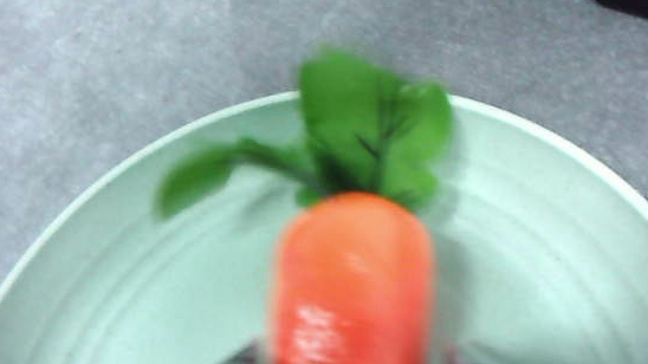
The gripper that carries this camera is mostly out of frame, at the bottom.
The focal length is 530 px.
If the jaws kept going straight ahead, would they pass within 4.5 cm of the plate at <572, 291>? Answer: No
